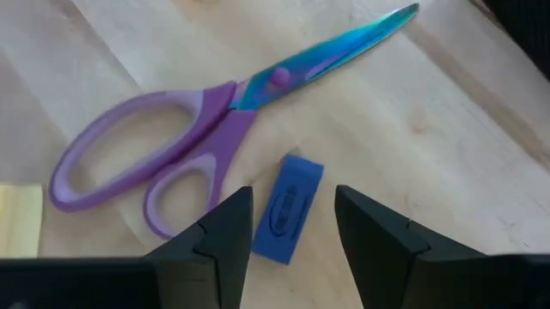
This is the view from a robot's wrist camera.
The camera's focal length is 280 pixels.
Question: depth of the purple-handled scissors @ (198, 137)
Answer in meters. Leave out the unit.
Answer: 0.137

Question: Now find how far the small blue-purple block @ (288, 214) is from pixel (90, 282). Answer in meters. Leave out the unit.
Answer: 0.103

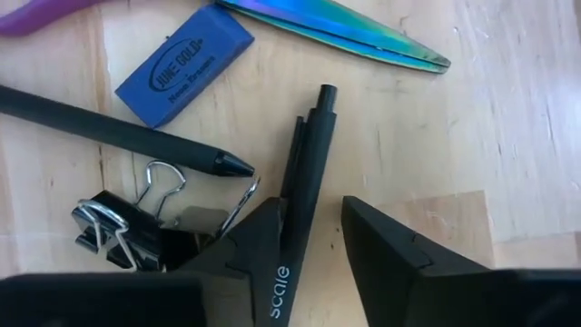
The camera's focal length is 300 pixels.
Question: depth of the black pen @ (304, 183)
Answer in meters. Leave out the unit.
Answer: 0.082

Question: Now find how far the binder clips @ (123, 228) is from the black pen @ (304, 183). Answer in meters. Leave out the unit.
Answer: 0.050

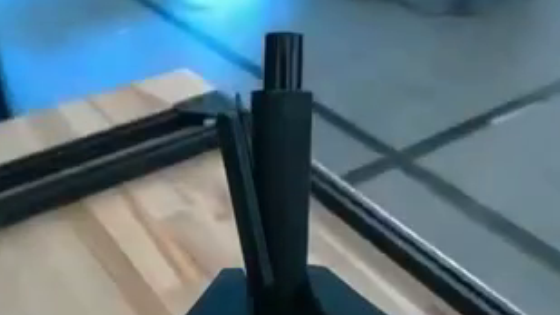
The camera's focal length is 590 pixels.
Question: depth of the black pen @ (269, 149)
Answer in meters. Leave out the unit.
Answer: 0.098

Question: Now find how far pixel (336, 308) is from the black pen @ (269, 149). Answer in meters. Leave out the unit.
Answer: 0.028

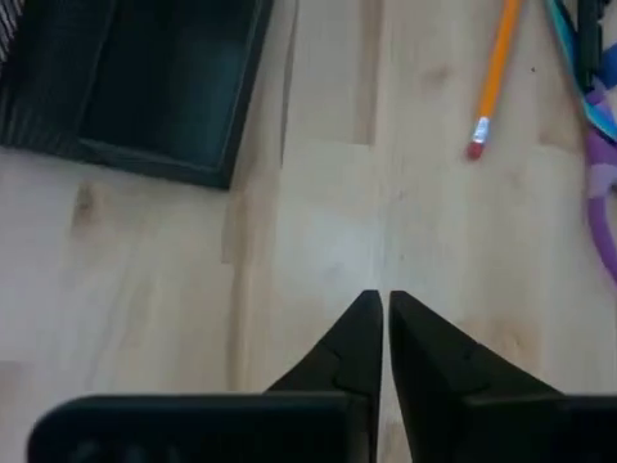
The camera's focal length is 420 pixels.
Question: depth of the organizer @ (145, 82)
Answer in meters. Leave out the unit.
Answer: 0.202

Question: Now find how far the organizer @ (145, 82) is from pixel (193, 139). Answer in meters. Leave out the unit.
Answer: 0.035

